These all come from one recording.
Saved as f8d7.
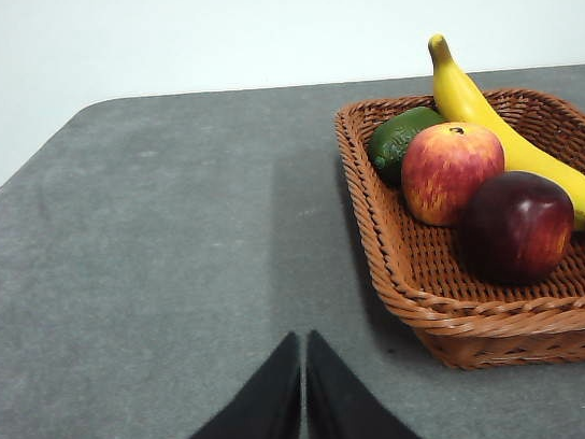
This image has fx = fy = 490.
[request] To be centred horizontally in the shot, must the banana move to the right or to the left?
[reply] left
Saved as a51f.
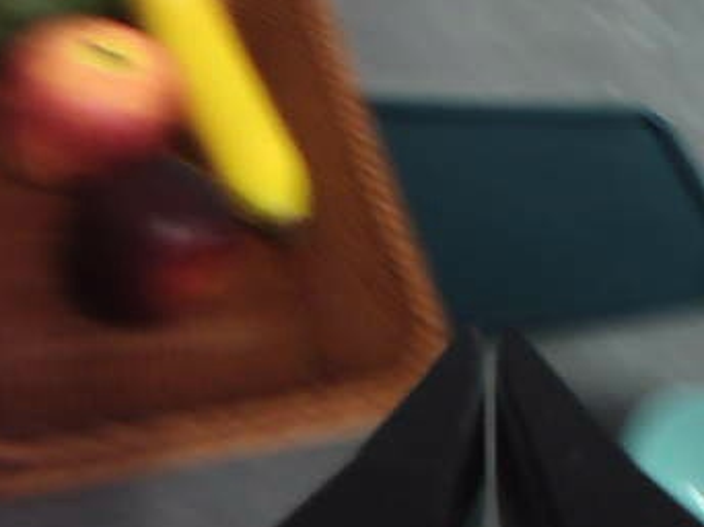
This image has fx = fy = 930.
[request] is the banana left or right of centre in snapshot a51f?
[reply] left
